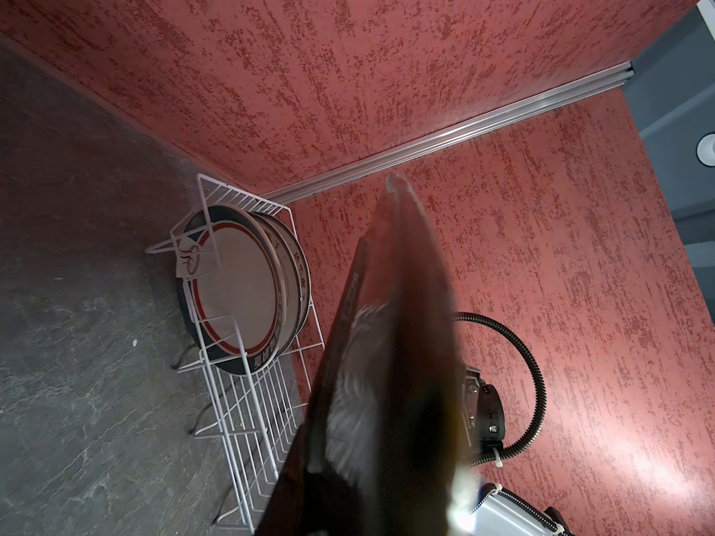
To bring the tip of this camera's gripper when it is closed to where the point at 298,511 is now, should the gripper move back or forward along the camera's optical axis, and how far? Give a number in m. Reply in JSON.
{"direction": "back", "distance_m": 0.031}

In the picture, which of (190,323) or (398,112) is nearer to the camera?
(190,323)

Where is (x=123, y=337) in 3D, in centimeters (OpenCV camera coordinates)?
(-25.4, 7.1, 30.7)

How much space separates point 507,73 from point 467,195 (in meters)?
0.258

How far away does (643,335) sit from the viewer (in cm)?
73.0

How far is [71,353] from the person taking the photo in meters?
0.253

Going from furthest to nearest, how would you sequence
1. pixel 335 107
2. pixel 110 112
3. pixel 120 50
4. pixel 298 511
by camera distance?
pixel 335 107
pixel 110 112
pixel 120 50
pixel 298 511

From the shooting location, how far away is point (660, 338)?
0.726 meters

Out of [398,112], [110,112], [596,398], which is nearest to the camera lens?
[110,112]

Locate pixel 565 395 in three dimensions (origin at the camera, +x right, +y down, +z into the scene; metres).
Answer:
(0.478, 0.275, 0.741)

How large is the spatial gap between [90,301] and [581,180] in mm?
960

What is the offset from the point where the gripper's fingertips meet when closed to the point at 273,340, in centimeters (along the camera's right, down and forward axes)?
(-8.9, 2.7, 24.5)

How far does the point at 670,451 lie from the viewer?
711 millimetres

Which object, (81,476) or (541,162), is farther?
(541,162)

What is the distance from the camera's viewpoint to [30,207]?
246 mm

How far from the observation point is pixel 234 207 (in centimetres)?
32.8

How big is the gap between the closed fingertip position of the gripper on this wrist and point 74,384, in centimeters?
29.3

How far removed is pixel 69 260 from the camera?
0.270 meters

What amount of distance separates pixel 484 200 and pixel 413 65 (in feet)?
1.307

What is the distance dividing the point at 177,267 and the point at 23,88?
220 millimetres

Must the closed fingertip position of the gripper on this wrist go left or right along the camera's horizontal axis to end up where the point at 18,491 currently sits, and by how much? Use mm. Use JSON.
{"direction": "left", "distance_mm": 236}

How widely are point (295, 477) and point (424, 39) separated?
0.535 metres

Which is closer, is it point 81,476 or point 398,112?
point 81,476

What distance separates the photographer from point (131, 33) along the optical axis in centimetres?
31.1

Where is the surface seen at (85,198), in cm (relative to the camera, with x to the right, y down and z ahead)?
(-29.4, -7.0, 30.2)

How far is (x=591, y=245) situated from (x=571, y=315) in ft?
0.522

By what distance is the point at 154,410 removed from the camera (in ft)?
1.067
